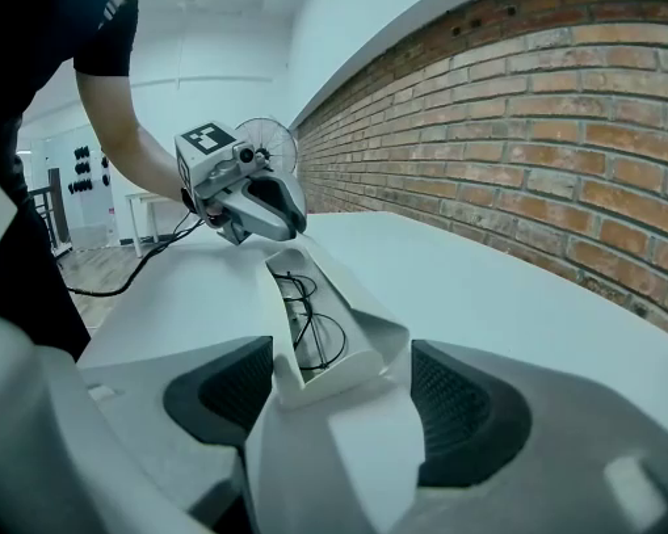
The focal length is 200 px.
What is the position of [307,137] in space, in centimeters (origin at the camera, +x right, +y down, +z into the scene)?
(-30.0, -140.6, 188.6)

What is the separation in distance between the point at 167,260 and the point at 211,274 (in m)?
0.12

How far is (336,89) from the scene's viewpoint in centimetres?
103.9

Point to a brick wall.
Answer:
[555, 162]

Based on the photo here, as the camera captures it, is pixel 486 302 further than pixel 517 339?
Yes

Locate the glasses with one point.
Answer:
[307, 319]

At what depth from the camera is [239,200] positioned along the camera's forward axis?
20.0 cm

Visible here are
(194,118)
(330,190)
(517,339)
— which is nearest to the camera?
(517,339)

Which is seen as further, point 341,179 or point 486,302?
point 341,179

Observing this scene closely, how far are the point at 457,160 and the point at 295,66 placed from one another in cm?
222.6

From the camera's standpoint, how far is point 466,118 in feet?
1.31

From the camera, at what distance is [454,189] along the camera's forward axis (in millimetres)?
503

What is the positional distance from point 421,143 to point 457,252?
47.5 cm

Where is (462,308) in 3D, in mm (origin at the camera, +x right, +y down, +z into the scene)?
(139, 49, 193)

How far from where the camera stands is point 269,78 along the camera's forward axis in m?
1.88

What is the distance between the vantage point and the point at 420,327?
0.17 meters

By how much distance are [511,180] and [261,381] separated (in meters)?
0.58

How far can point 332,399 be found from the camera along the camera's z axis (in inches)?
4.67

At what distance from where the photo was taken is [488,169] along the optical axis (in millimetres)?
389
